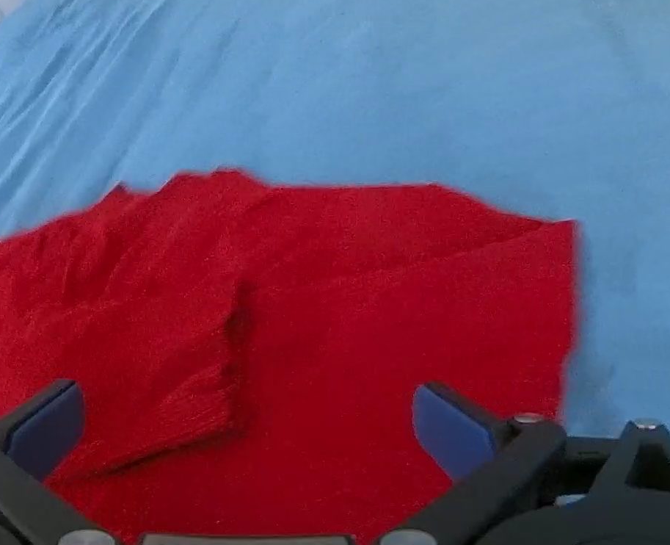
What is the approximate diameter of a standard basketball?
A standard basketball is approximately 24 centimetres in diameter.

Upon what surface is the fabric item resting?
A light blue cloth

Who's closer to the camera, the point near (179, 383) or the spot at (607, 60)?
Closer: the point near (179, 383)

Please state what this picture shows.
The picture shows a piece of red fabric, partly folded over, lying in front of a gripper with blue pads.

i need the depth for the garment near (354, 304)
21.9 centimetres.

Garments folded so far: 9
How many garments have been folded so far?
9 garments

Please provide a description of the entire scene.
A red fabric item, with a section folded over on its left side, lies on a wrinkled light blue cloth. Two dark gripper fingers with blue pads extend into view along the lower edge of the image.

